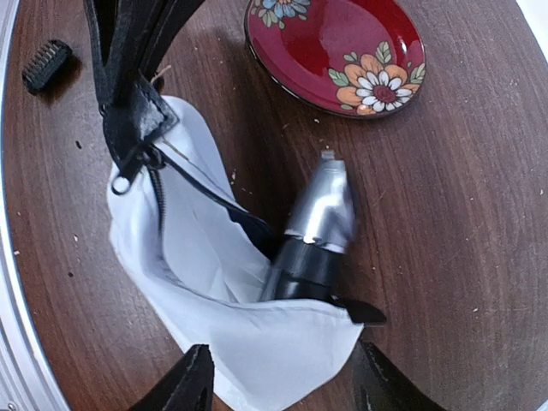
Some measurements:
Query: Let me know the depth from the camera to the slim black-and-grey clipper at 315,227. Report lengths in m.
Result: Roughly 0.166 m
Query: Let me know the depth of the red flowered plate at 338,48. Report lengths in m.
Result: Roughly 0.214 m
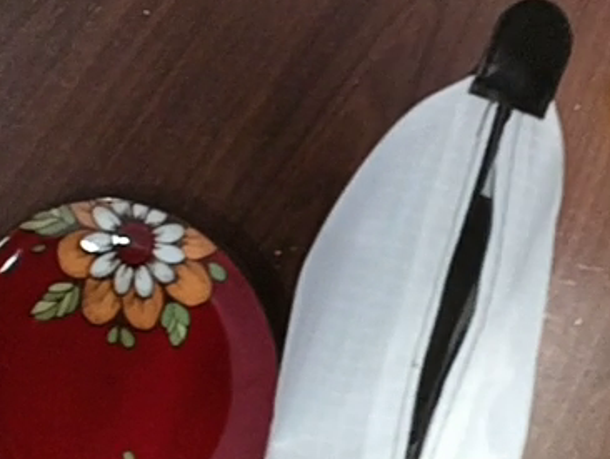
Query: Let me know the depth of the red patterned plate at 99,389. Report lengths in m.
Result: Roughly 0.235 m
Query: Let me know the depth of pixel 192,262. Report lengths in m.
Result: Roughly 0.246 m
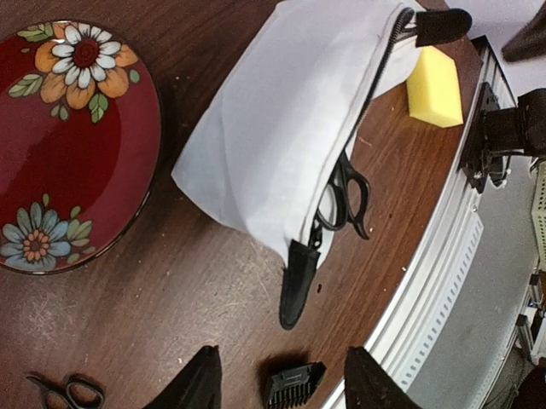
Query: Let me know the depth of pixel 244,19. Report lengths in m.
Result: Roughly 0.192 m
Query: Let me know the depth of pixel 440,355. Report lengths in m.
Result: Roughly 0.329 m
